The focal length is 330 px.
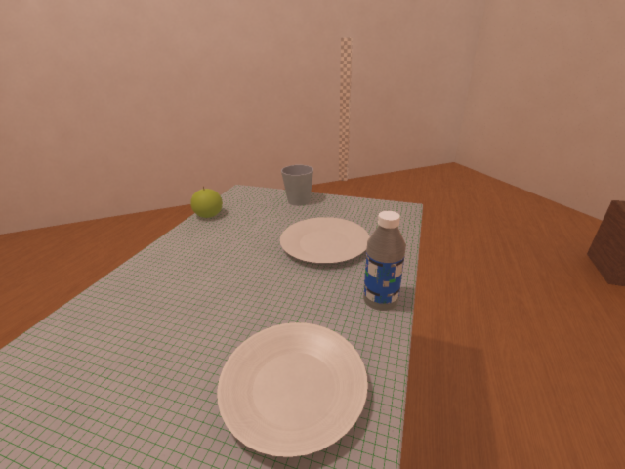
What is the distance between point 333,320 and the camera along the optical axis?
50.4cm

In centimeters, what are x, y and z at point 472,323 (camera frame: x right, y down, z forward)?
(73.4, 41.1, 150.3)

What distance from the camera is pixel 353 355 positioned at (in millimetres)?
423

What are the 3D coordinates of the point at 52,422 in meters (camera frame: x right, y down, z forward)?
(-0.299, 0.216, 0.375)

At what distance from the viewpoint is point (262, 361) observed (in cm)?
43.4

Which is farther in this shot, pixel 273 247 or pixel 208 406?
pixel 273 247

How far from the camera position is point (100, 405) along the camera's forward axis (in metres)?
0.392

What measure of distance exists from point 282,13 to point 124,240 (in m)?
1.959

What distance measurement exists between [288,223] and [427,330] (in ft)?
3.303

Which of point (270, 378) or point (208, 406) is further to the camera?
point (270, 378)

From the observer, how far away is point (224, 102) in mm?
2484

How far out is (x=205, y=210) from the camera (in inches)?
30.94

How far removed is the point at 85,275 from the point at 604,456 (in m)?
2.442

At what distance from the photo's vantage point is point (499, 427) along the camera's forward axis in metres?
1.096

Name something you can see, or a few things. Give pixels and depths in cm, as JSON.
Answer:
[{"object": "bottle", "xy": [384, 263], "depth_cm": 47.6}, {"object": "plate", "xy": [292, 389], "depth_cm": 40.0}, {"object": "cup", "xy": [298, 184], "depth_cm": 83.2}]

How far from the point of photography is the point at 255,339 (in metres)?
0.450

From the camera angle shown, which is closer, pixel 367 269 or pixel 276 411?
pixel 276 411

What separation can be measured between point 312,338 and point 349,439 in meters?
0.135
